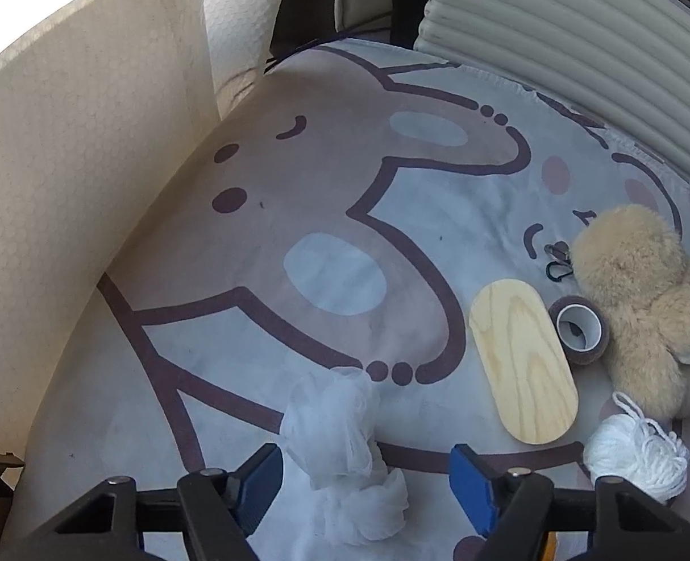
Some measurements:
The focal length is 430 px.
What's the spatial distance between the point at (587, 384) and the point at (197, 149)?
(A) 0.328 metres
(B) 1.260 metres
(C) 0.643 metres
(A) 0.328 metres
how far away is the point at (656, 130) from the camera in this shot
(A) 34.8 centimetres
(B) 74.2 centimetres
(A) 34.8 centimetres
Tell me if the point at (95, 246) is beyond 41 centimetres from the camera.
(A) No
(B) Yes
(A) No
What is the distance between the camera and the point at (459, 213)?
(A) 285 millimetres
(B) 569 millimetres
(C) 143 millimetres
(A) 285 millimetres
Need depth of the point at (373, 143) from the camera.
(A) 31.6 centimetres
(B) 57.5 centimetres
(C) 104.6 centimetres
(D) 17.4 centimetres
(A) 31.6 centimetres
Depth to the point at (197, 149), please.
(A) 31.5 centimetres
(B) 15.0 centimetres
(A) 31.5 centimetres
